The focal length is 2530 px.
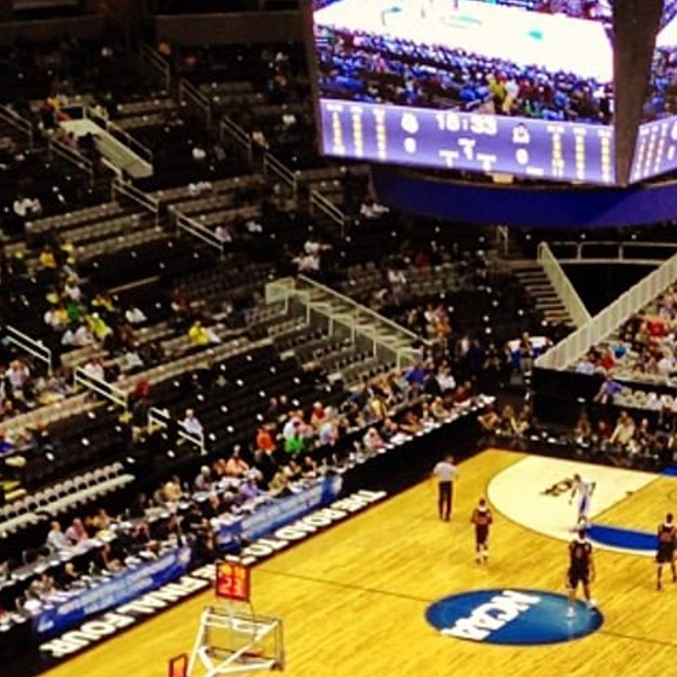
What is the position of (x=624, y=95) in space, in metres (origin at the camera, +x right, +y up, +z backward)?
(3.41, 2.90, -30.03)

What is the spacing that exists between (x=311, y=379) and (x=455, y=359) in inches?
128

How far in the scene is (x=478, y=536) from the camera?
115 feet

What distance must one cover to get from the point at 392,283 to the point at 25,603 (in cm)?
1492

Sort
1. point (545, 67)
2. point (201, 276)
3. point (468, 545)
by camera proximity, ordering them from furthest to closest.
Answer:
point (201, 276)
point (468, 545)
point (545, 67)

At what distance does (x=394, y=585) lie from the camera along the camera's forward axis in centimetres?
3447

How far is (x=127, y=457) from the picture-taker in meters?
37.2

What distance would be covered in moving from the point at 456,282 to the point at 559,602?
13733 millimetres

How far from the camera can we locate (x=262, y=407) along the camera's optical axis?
40179 millimetres

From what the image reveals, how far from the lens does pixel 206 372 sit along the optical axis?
40.5 meters

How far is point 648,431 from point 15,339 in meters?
10.4

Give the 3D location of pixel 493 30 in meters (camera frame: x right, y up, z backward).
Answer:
(1.86, 3.68, -30.18)

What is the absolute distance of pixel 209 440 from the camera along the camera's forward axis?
3856 cm

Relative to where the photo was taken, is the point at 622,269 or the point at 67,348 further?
the point at 622,269

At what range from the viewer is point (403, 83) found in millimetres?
31201

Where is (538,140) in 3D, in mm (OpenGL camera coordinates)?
(2433, 2401, -30612)

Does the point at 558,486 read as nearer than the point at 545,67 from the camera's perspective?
No

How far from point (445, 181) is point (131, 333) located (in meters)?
9.74

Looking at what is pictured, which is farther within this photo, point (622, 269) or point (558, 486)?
point (622, 269)

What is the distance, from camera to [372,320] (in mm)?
44485

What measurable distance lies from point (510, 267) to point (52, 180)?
9.29m

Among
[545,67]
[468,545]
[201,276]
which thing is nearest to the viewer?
[545,67]

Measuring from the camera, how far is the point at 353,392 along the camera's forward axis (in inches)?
1646
